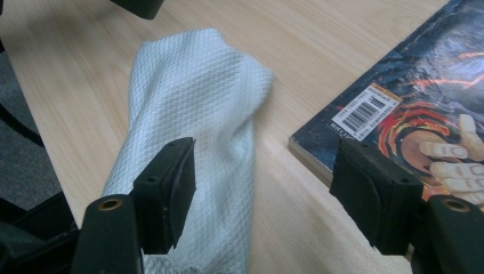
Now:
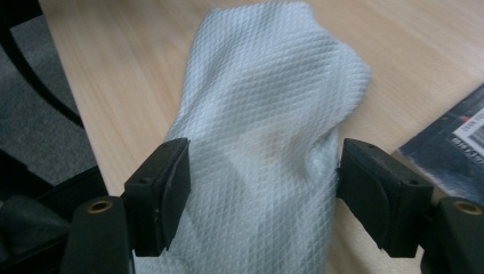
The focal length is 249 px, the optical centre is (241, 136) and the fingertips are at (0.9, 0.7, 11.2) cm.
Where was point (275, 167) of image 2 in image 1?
[208, 158]
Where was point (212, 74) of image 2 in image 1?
[148, 93]
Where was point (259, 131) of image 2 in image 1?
[192, 132]
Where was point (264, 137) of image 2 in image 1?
[196, 136]
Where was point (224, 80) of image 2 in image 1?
[156, 95]
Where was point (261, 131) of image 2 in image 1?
[194, 132]
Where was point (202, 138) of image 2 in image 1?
[144, 143]
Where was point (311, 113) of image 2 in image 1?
[230, 112]
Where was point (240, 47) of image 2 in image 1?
[167, 68]
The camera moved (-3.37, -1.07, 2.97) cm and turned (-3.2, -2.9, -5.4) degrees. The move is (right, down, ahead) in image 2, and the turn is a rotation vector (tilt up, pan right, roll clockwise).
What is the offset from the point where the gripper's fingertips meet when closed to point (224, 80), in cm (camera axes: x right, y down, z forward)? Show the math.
In image 1: (156, 95)
Lens distortion: small
Corrected for the turn = (156, 95) rotated by (3.2, 2.9, 5.4) degrees = (174, 74)
Parallax in x = 174 - 224 = -50 px
Pixels from centre = 174 - 241 = -67 px
Depth = (focal length * move right - pixels from centre * move ahead) / parallax = (249 * (-3.37) - (-67) * 2.97) / (-50) = (-839.13 - (-198.99)) / (-50) = -640.14 / (-50) = 12.8 cm
Right of the camera = (x - centre x) * depth / focal length = (224 - 241) * 12.8 / 249 = -0.9 cm
Down from the camera = (y - centre y) * depth / focal length = (80 - 136) * 12.8 / 249 = -2.9 cm
From the fingertips = (right, down, depth) - fingertips = (-0.9, -2.9, 12.8) - (0.9, 0.7, 11.2) = (-1.8, -3.6, 1.6) cm
Between the fingers? no
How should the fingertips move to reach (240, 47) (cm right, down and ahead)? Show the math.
In image 1: (167, 68)
Lens distortion: small
Corrected for the turn = (167, 68) rotated by (3.2, 2.9, 5.4) degrees = (187, 48)
Parallax in x = 187 - 240 = -53 px
Pixels from centre = 187 - 241 = -54 px
Depth = (focal length * move right - pixels from centre * move ahead) / parallax = (249 * (-3.37) - (-54) * 2.97) / (-53) = (-839.13 - (-160.38)) / (-53) = -678.75 / (-53) = 12.8 cm
Right of the camera = (x - centre x) * depth / focal length = (240 - 241) * 12.8 / 249 = -0.1 cm
Down from the camera = (y - centre y) * depth / focal length = (47 - 136) * 12.8 / 249 = -4.6 cm
From the fingertips = (right, down, depth) - fingertips = (-0.1, -4.6, 12.8) - (0.9, 0.7, 11.2) = (-1.0, -5.3, 1.6) cm
Between the fingers? no
